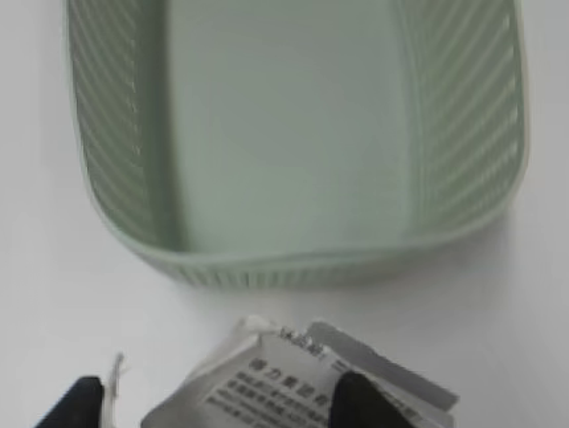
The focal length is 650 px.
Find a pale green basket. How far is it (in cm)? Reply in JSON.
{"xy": [256, 157], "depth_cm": 30.1}
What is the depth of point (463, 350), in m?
0.282
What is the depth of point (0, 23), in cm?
31.7
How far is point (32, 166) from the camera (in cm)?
30.3
